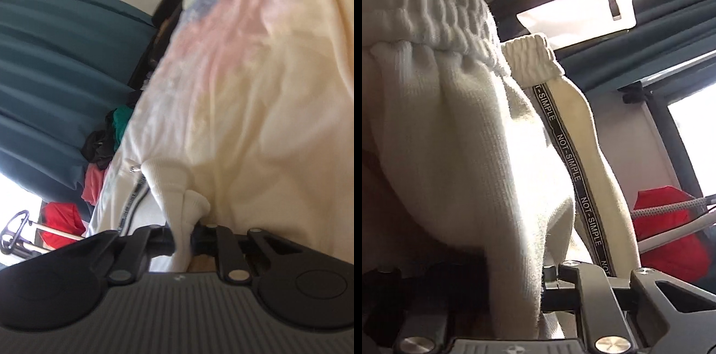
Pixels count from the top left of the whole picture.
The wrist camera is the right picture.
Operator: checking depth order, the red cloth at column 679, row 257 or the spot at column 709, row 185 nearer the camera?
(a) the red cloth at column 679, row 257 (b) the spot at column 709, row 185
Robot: a
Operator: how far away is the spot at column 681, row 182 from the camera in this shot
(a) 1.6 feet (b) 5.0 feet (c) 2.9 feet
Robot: b
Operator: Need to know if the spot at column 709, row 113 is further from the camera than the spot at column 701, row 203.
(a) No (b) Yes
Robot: b
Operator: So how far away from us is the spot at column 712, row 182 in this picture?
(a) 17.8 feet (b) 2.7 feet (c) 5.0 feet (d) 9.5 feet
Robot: c
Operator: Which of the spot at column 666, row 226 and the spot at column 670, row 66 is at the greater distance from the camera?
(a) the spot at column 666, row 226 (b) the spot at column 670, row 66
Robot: b
